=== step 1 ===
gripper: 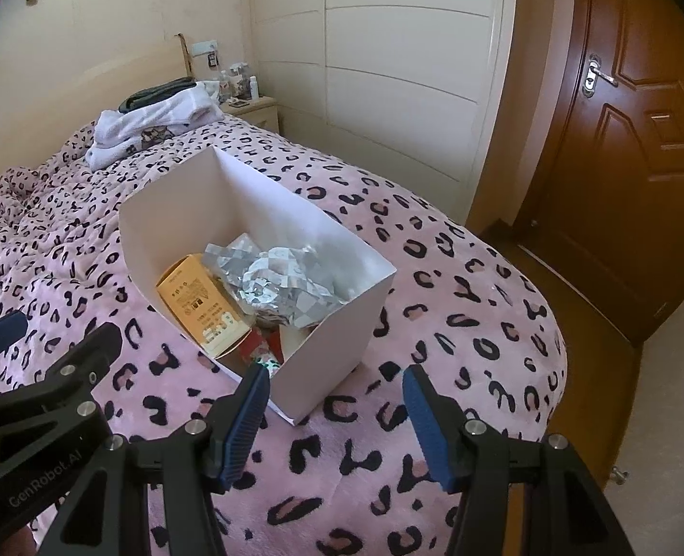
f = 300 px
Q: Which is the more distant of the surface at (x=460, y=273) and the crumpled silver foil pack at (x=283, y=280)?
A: surface at (x=460, y=273)
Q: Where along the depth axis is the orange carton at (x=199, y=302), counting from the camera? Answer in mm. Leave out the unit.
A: 219
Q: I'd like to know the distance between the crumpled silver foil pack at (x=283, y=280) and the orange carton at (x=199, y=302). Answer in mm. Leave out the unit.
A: 97
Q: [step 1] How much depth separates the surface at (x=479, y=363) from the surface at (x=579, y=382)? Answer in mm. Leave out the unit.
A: 516
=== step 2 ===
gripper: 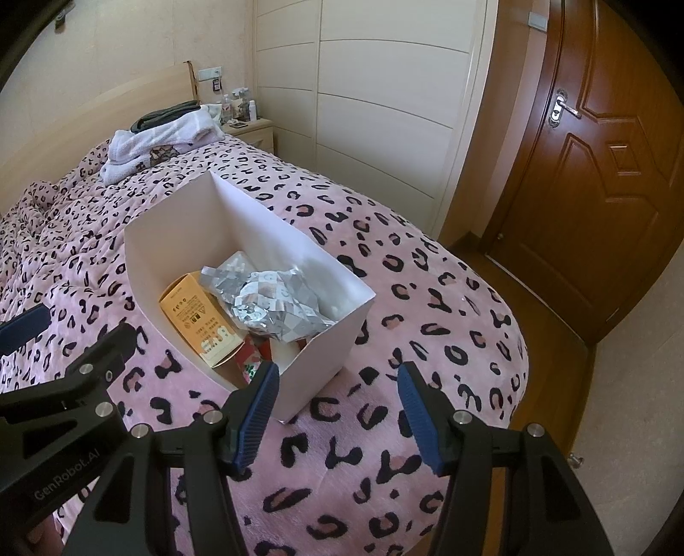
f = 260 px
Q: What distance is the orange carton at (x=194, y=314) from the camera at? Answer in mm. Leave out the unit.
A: 210
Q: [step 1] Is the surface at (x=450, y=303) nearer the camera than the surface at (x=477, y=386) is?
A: no
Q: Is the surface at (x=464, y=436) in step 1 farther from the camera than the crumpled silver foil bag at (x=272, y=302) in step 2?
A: no
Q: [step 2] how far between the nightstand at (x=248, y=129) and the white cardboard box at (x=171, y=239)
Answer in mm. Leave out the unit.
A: 1553
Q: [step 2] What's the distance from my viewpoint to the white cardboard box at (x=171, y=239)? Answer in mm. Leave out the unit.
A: 225
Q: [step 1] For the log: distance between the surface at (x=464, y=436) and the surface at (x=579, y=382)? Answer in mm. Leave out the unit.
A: 1220
